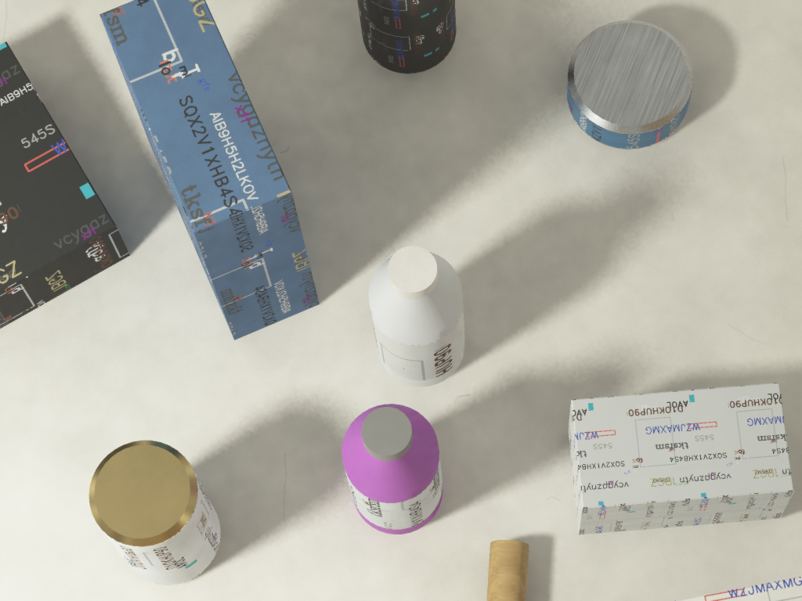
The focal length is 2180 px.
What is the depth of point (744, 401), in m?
1.365
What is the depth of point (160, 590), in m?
1.417
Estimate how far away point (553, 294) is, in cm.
147.1
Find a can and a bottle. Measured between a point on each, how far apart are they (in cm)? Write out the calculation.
Can: pixel (155, 512), depth ~ 130.9 cm
Bottle: pixel (393, 468), depth ~ 131.1 cm
Offset in the image plane ~ 14.5 cm
Depth offset = 131.1 - 130.9 = 0.2 cm
Straight-line distance = sqrt(offset in the image plane**2 + depth offset**2) = sqrt(14.5**2 + 0.2**2) = 14.5 cm
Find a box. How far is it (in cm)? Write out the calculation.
Pixel: (679, 458)
Edges: (571, 467), (788, 449)
Size in the image = sqrt((788 - 571)**2 + (467 - 449)**2) = 218 px
Physical size ~ 13.4 cm
Depth = focal length * physical size / size in the image = 2180 * 13.4 / 218 = 134.0 cm
